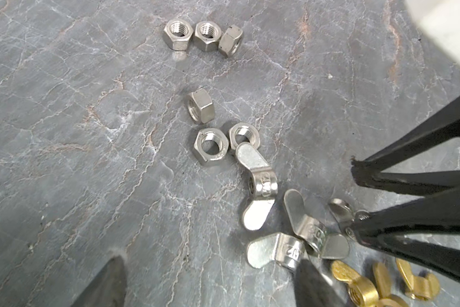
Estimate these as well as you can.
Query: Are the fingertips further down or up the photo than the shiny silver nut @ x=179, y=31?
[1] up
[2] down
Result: 2
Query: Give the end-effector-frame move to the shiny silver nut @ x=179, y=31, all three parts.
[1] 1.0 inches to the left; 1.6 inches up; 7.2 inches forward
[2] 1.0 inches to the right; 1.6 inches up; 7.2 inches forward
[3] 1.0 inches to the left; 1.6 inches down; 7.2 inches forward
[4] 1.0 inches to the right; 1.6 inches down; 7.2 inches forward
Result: 1
